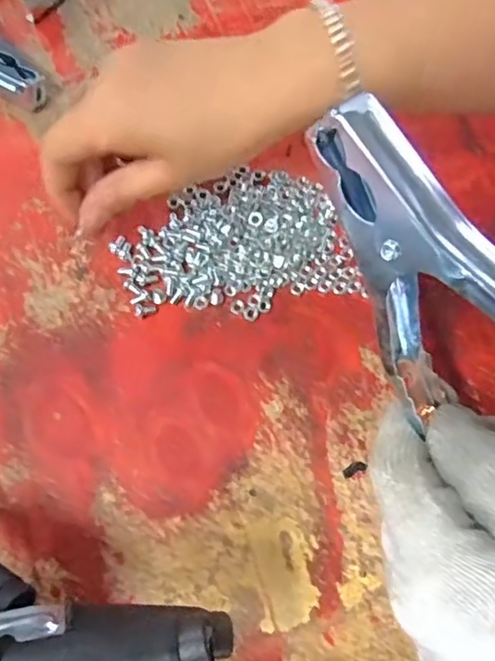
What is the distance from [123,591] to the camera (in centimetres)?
26.7

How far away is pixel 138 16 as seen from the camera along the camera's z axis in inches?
15.62

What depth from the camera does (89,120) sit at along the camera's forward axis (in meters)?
0.247

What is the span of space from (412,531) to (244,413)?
127 millimetres

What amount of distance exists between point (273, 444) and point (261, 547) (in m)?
0.051

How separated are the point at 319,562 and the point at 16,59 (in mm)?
342

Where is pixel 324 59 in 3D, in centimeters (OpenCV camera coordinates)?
(3.2, -11.2, 24.7)

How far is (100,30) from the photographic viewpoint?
394 mm

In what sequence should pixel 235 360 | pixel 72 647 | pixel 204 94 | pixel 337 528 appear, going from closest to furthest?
pixel 72 647
pixel 204 94
pixel 337 528
pixel 235 360

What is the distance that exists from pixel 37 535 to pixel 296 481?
132mm

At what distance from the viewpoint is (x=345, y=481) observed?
0.956 feet

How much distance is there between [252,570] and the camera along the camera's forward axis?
0.902ft

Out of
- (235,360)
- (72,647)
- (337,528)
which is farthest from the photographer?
(235,360)

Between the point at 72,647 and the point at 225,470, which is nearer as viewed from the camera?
the point at 72,647

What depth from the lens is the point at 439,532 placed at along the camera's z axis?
0.189 metres

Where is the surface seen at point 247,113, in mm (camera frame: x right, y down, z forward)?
(0, -94, 256)

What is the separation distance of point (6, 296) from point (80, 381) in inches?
2.68

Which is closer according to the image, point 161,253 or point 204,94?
point 204,94

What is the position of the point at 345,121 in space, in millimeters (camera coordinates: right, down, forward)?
(28, -60, 171)

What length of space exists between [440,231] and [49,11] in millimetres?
352

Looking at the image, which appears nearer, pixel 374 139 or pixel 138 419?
pixel 374 139

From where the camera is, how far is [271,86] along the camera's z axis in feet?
0.821

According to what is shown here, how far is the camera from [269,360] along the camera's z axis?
0.312 m
